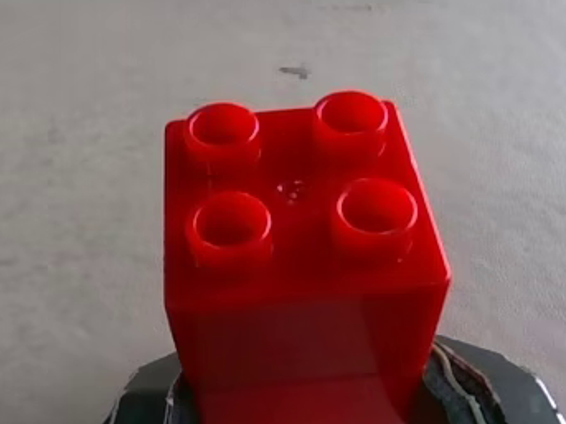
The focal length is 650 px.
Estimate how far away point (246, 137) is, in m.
0.081
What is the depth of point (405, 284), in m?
0.072
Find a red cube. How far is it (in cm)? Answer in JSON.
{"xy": [309, 269], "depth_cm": 7.4}
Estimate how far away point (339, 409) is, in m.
0.088
